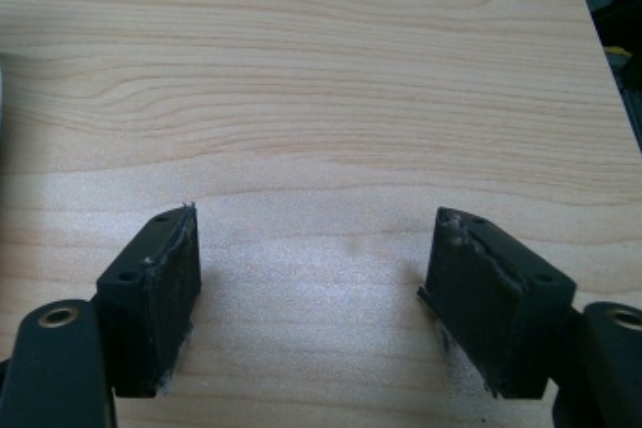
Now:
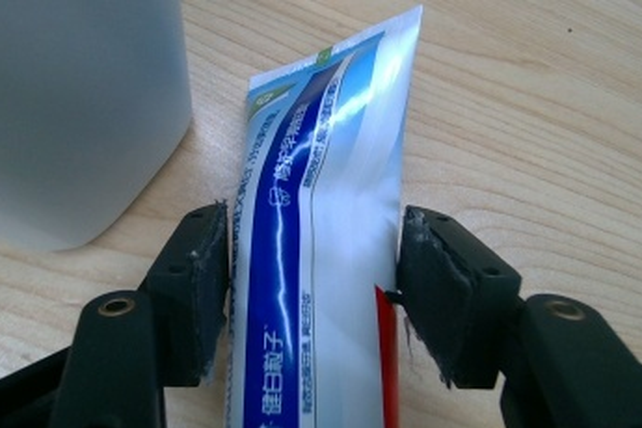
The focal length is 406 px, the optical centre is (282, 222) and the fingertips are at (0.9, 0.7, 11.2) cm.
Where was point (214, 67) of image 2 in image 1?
out of view
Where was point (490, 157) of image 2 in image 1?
[148, 42]
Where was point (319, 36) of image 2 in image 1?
out of view
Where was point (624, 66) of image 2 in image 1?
out of view
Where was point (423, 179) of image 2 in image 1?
[79, 72]
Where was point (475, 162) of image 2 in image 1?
[133, 49]
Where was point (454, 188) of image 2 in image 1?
[113, 71]
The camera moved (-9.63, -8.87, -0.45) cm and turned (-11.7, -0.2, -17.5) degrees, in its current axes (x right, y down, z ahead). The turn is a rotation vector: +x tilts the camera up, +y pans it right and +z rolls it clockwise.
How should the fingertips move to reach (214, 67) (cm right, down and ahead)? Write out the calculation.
Same point in image 1: out of view, so can't triangulate
Estimated depth ≈ 13.8 cm
Right of the camera = (x − centre x) × depth ÷ focal length = (214 − 282) × 13.8 ÷ 406 = -2.3 cm
Down from the camera = (y − centre y) × depth ÷ focal length = (67 − 222) × 13.8 ÷ 406 = -5.3 cm
From the fingertips = (right, down, depth) − fingertips = (-2.3, -5.3, 13.8) − (0.9, 0.7, 11.2) = (-3.2, -6.0, 2.6) cm
Between the fingers? no
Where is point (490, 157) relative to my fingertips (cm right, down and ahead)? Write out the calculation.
Same point in image 1: (148, 42)
Lens distortion: small
Without the rotation = (148, 42) rotated by (11.7, 0.2, 17.5) degrees = (214, -106)
Shift in x = 214 − 490 = -276 px
Pixels from centre = 214 − 282 = -68 px
Depth = (focal length × move right − pixels from centre × move ahead) ÷ shift = (406 × (-9.63) − (-68) × (-0.45)) ÷ (-276) = (-3909.78 − 30.6) ÷ (-276) = -3940.38 ÷ (-276) = 14.3 cm
Right of the camera = (x − centre x) × depth ÷ focal length = (490 − 282) × 14.3 ÷ 406 = 7.3 cm
Down from the camera = (y − centre y) × depth ÷ focal length = (157 − 222) × 14.3 ÷ 406 = -2.3 cm
From the fingertips = (right, down, depth) − fingertips = (7.3, -2.3, 14.3) − (0.9, 0.7, 11.2) = (6.4, -3.0, 3.1) cm
Between the fingers? no
